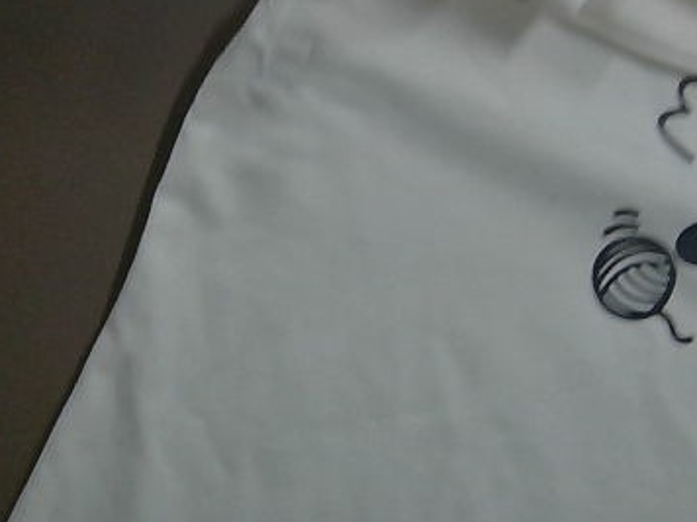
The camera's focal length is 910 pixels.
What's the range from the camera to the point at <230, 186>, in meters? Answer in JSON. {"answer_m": 0.28}
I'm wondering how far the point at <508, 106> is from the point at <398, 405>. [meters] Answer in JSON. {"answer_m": 0.10}
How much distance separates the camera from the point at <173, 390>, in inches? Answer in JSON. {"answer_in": 11}
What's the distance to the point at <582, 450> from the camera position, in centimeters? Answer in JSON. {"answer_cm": 30}
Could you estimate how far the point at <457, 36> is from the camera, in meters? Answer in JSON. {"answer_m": 0.29}
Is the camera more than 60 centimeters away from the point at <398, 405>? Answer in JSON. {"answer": false}
